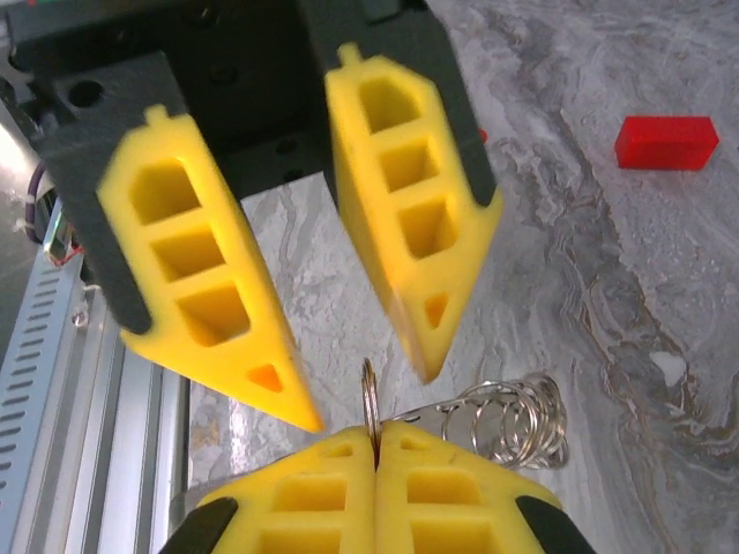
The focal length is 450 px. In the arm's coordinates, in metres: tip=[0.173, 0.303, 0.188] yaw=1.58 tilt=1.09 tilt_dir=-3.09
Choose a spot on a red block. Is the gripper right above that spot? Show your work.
Red block: at (650, 143)
Going straight down, the gripper lands at: (401, 548)
Offset right in the picture ≈ 0.201 m
Offset up in the picture ≈ 0.253 m
Picture right, in the arm's axes = (cos(yaw), sin(yaw)) = (cos(1.58), sin(1.58)) = (-0.009, 1.000)
Picture up, in the arm's axes = (-sin(yaw), cos(yaw)) = (-1.000, -0.009)
Move = offset right × picture right + offset up × picture up = 0.201 × (-0.009, 1.000) + 0.253 × (-1.000, -0.009) = (-0.255, 0.199) m
Target = tip + move = (0.173, 0.303) + (-0.255, 0.199) = (-0.082, 0.502) m
Distance to move = √((-0.255)² + 0.199²) = 0.323 m
Lined up (within 0.02 m)? 0.323 ≥ 0.02, so no
